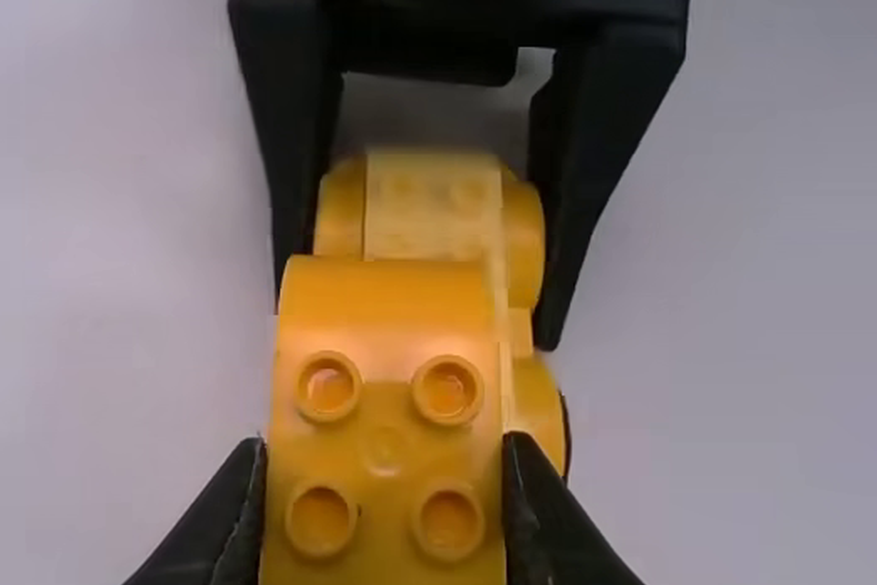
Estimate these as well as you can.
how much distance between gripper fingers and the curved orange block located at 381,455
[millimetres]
9 mm
